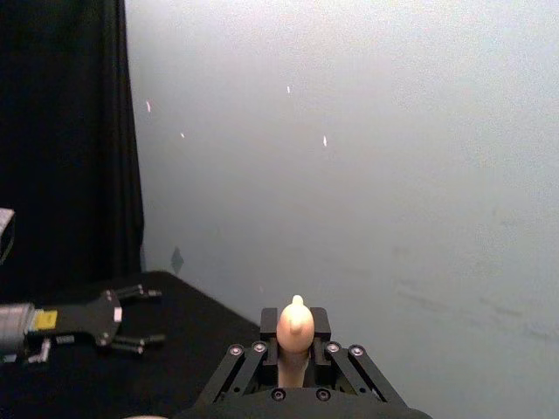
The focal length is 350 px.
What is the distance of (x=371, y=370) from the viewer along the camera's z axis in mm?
123

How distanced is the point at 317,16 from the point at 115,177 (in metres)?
0.746

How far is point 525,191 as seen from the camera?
34.2 centimetres

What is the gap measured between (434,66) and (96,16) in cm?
94.9

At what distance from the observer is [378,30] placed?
434 millimetres

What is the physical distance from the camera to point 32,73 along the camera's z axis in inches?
34.06

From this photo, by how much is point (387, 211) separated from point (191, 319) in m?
0.453

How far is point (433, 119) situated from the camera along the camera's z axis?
398 mm

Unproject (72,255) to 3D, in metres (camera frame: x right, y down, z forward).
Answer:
(-0.589, 0.131, 0.978)

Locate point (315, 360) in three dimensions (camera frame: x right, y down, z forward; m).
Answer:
(0.015, 0.059, 0.133)

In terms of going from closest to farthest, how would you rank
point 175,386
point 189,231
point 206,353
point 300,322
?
point 300,322
point 175,386
point 206,353
point 189,231

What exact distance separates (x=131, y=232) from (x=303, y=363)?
3.285 ft

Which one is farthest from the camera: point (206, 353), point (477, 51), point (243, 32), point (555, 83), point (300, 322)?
point (243, 32)

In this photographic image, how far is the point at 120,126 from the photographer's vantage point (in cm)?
98.5

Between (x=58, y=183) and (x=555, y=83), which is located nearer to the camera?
(x=555, y=83)

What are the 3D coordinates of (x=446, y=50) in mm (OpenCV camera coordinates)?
(188, -178, 379)

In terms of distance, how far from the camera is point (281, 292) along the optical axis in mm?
627

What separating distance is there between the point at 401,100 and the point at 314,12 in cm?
20.1

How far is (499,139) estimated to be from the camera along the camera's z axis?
353mm

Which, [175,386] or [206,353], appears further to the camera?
[206,353]

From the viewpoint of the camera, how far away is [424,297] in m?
0.431

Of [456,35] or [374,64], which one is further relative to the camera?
[374,64]

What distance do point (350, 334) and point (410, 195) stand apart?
234mm
